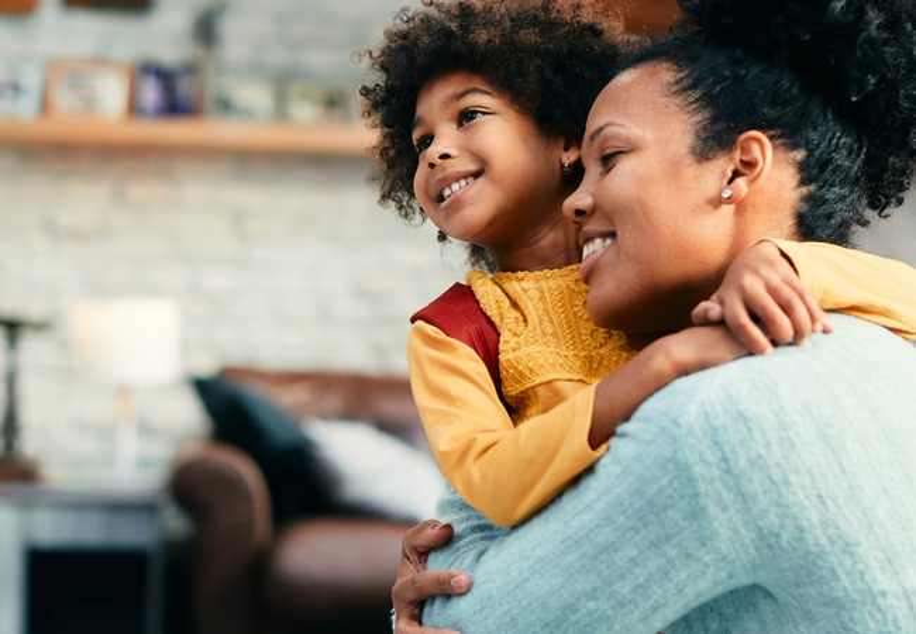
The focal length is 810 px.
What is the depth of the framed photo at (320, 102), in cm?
443.8
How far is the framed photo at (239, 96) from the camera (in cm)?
440.6
